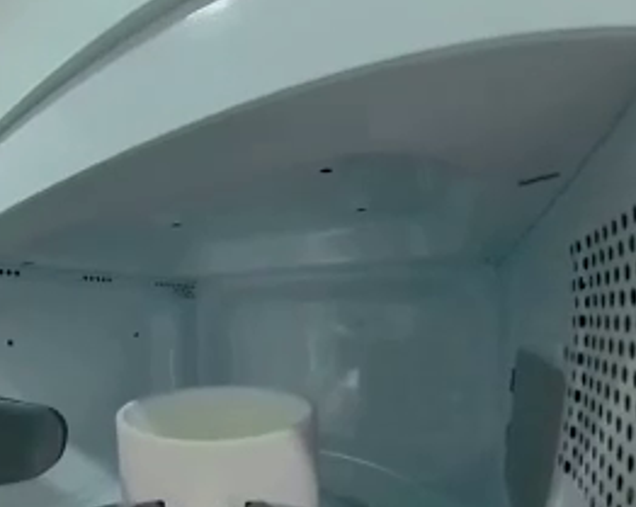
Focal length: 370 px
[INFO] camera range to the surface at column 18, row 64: 80 centimetres
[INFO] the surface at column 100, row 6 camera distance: 63 centimetres
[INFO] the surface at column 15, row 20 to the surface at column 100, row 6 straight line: 63 centimetres
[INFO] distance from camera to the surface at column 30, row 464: 8 centimetres
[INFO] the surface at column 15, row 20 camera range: 88 centimetres
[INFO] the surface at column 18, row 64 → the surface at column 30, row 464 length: 122 centimetres
